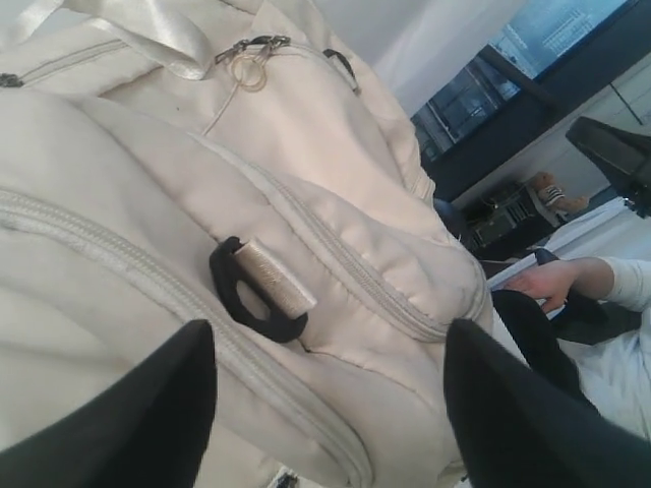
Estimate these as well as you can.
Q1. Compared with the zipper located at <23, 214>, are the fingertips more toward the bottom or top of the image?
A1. Bottom

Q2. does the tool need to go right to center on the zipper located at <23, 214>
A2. No

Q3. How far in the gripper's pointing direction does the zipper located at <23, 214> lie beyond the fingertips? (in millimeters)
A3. 42

